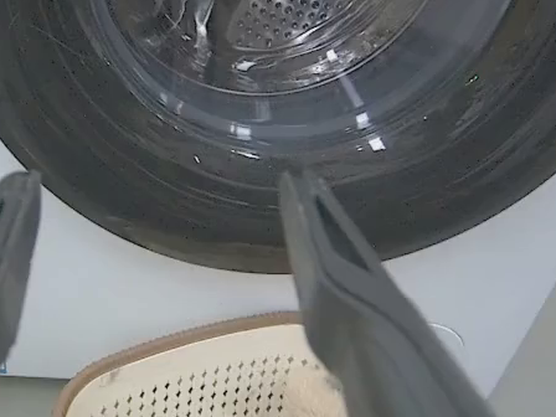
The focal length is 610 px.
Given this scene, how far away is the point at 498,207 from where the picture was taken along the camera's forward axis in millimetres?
534

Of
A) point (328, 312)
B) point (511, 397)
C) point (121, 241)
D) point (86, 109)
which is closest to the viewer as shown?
point (328, 312)

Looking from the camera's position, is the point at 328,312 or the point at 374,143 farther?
the point at 374,143

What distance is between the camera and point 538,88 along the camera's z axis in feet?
1.581

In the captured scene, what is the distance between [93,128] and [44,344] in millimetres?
274

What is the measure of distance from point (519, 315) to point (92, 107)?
1.564ft

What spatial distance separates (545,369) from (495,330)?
0.220 meters

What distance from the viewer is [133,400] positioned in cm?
56.0

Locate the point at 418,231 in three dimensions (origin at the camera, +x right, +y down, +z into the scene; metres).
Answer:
(0.114, 0.019, 0.537)

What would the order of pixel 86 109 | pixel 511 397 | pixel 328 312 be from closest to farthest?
pixel 328 312, pixel 86 109, pixel 511 397

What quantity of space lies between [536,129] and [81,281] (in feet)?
1.338

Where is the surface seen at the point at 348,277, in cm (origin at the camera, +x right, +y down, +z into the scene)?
(0.9, 0.9, 8.2)

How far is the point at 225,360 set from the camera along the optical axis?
60.1 cm

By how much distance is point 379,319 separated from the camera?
0.248ft

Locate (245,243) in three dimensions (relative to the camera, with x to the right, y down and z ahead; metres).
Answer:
(-0.030, 0.031, 0.528)

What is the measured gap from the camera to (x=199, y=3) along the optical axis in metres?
0.473

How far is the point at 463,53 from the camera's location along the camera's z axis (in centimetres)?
50.2

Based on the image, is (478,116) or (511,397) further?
(511,397)

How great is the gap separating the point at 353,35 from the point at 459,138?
120mm

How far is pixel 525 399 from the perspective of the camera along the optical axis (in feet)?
2.628

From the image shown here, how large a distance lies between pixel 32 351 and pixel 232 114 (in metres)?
0.324

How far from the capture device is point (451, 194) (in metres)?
0.521

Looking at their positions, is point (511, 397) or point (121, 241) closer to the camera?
point (121, 241)
